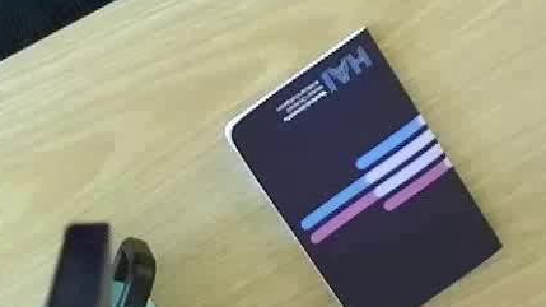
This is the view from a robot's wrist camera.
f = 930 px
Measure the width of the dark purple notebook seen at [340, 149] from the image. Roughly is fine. About 5 in across.
